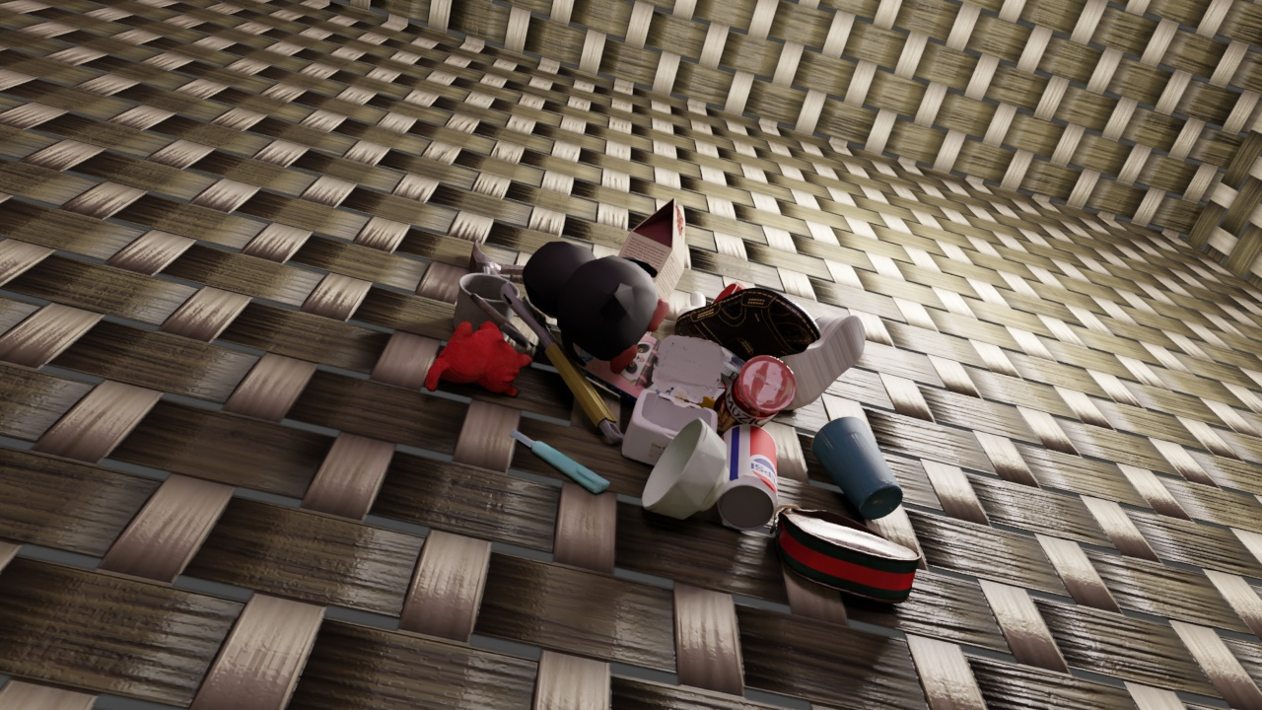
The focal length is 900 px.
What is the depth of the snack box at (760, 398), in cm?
112.4
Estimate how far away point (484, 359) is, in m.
1.065
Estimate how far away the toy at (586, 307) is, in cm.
117.3
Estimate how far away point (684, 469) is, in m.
0.972
